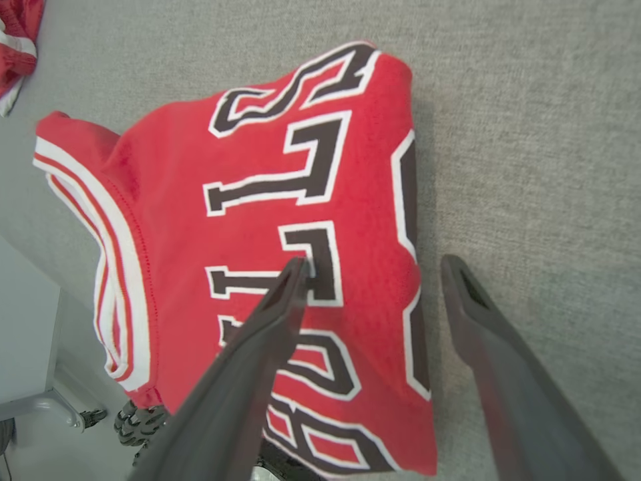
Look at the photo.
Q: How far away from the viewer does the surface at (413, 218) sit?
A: About 9.8 centimetres.
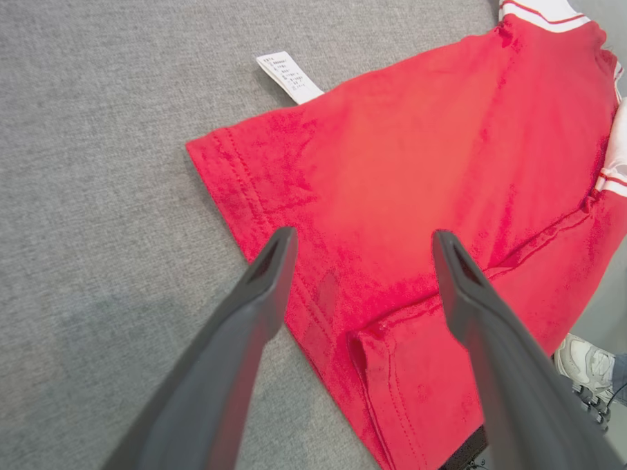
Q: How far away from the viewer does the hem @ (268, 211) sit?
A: About 15.8 centimetres.
